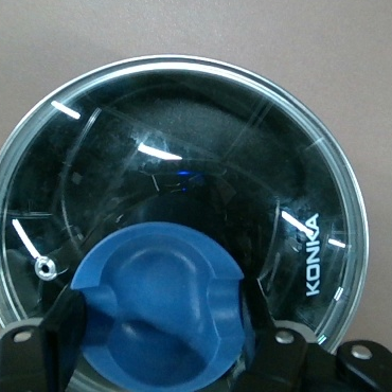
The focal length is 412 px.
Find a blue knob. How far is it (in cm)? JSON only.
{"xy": [161, 297], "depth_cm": 13.4}
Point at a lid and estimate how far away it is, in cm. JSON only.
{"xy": [176, 192], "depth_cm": 17.9}
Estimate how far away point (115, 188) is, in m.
0.185
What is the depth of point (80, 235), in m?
0.189
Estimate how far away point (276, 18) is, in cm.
25.3
